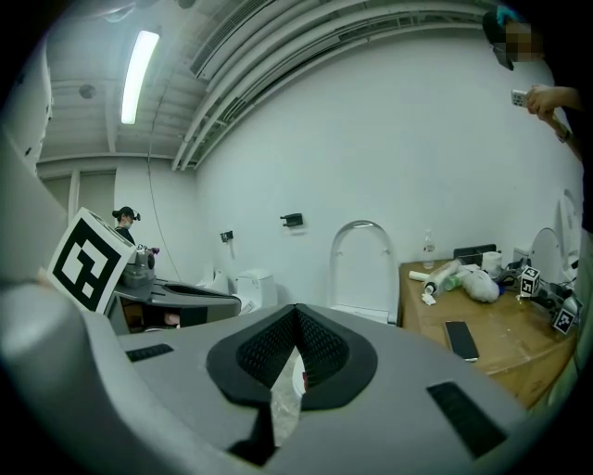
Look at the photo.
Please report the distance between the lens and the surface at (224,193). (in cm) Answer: About 178.4 centimeters from the camera.
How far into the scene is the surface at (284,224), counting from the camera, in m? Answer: The camera is 1.189 meters from the surface at (284,224).
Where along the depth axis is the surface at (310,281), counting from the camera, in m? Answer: I'd say 1.193 meters.
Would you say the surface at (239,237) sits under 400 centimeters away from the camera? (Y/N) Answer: Y
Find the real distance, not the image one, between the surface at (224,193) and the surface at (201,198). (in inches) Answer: That's roughly 34.6 inches.
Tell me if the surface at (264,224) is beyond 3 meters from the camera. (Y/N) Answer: N
